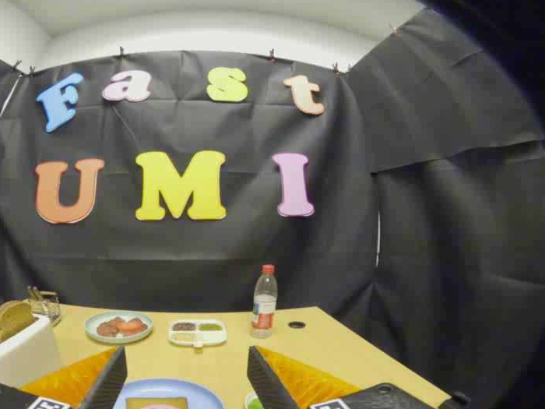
Measured from the camera, the small divided condiment tray seen at (198,331) is 0.576 m away.
Relative to the camera, the red cap seen at (268,269) sits at a depth of 0.632 m.
Seen from the camera, the point at (119,290) lies at a depth of 0.772 m.
The depth of the point at (29,92) is 0.705 m.
